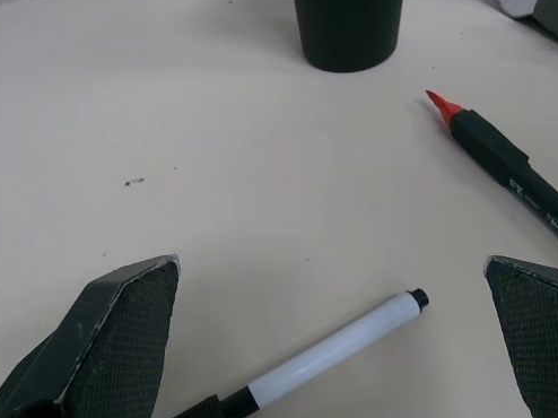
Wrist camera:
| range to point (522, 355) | 8.5 cm |
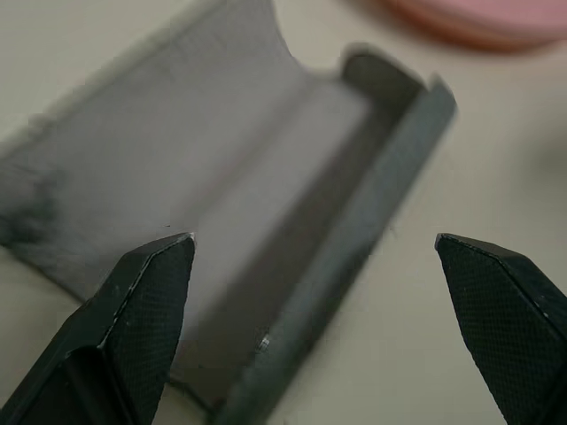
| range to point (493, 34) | 19.3 cm |
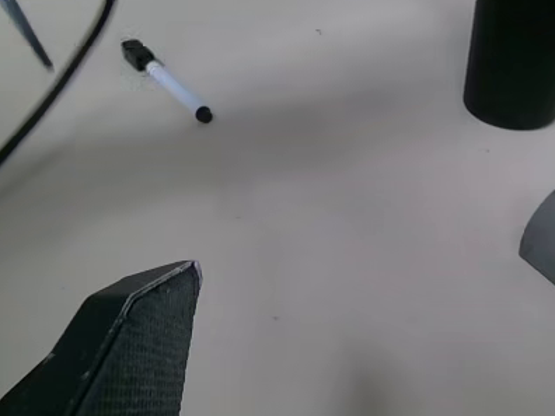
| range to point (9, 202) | 26.8 cm |
